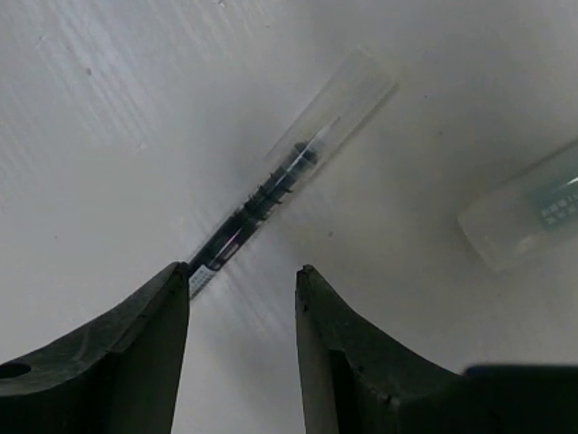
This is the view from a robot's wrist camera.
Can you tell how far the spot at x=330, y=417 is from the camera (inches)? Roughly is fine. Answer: 3 in.
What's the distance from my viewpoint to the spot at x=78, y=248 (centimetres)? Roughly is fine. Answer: 19 cm.
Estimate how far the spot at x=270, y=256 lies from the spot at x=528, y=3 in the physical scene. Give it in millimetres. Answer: 106 mm.
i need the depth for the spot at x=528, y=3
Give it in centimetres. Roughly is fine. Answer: 14 cm.
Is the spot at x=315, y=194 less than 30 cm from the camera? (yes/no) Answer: Yes.
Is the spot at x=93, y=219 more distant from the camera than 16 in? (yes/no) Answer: No.
